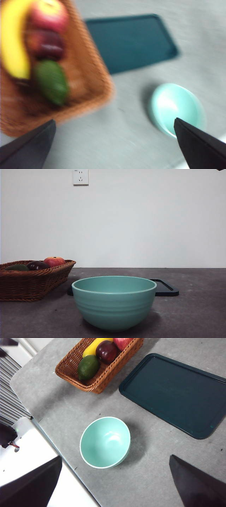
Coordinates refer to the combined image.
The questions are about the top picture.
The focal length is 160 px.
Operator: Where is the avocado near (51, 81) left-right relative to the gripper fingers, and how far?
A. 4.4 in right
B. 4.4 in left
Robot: B
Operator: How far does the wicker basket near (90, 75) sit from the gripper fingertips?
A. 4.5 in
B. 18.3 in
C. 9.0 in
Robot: C
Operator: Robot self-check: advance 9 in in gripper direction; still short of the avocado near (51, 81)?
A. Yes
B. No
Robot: B
